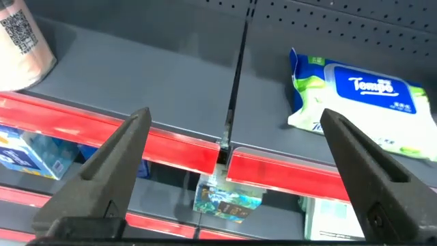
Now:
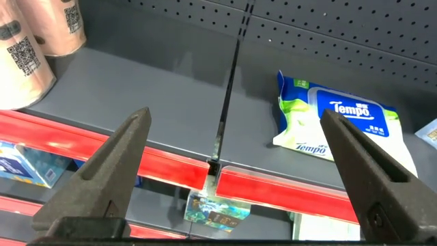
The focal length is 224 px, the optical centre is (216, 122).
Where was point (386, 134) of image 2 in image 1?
[413, 111]
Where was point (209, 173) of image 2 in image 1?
[218, 159]
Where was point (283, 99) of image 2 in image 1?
[297, 77]
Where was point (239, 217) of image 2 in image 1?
[250, 207]
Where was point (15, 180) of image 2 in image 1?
[23, 172]
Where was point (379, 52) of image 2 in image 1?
[399, 29]
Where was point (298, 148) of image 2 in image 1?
[314, 128]
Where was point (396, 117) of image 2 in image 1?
[423, 94]
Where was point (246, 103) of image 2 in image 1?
[257, 84]
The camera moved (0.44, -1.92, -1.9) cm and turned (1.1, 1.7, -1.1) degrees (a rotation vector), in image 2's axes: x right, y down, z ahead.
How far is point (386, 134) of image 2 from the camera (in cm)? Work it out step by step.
Same point in image 1: (413, 111)
Lens distortion: small
Corrected for the turn = (413, 111) rotated by (-1.1, -1.7, 1.1) degrees = (402, 119)
Shift in x = 402 − 386 = 16 px
Pixels from centre = 402 − 216 = 186 px
Depth = (focal length × move right − pixels from centre × move ahead) ÷ shift = (224 × 0.44 − 186 × (-1.9)) ÷ 16 = (98.56 − (-353.4)) ÷ 16 = 451.96 ÷ 16 = 28.2 cm
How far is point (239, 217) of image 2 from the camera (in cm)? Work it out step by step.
Same point in image 1: (250, 207)
Lens distortion: small
Corrected for the turn = (250, 207) rotated by (-1.1, -1.7, 1.1) degrees = (242, 212)
Shift in y = 212 − 217 = -5 px, too small to triangulate
Estimated depth ≈ 51.0 cm
